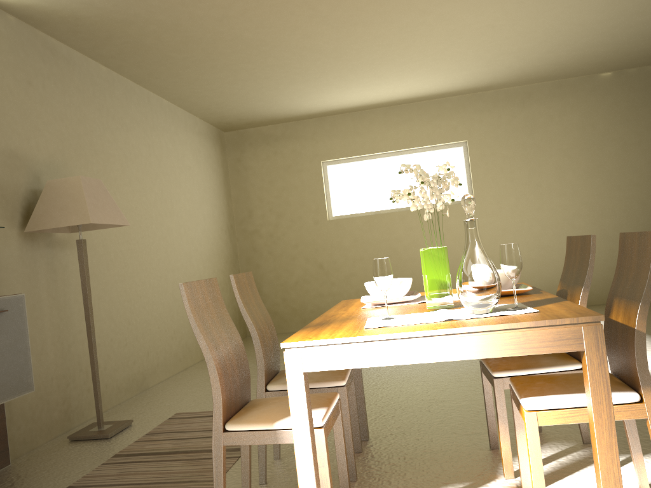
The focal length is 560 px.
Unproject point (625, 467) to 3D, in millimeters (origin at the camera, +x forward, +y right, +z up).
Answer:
(2433, 1297, -967)

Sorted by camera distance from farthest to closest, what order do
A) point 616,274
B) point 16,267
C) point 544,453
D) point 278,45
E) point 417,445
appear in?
1. point 278,45
2. point 16,267
3. point 417,445
4. point 544,453
5. point 616,274

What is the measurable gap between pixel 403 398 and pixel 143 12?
3383 mm

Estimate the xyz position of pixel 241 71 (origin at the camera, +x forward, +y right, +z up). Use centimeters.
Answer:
(570, -85, 174)

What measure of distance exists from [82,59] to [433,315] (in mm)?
4114

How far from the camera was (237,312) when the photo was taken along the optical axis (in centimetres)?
787

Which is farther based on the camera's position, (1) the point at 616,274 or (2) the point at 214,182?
(2) the point at 214,182

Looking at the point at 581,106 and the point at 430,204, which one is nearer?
the point at 430,204

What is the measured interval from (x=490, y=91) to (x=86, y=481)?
21.8ft

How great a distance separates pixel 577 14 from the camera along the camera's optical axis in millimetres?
5187

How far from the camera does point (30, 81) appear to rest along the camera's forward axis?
13.5 ft

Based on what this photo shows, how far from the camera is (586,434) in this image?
2.75 metres

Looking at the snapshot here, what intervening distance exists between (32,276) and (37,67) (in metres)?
1.57

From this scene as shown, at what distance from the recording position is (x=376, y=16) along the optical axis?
473 centimetres

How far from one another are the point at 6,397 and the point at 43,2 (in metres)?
2.62

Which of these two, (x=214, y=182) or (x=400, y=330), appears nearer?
(x=400, y=330)

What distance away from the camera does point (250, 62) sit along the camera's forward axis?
547 centimetres

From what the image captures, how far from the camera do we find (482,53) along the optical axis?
19.7ft

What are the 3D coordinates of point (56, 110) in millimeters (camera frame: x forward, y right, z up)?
(4367, -2085, 1037)

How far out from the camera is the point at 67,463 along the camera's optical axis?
3.36 m

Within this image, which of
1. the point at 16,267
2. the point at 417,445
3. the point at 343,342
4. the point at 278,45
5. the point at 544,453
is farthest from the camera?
the point at 278,45

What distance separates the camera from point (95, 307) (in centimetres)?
458

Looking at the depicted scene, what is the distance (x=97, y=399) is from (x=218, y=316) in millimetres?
2084
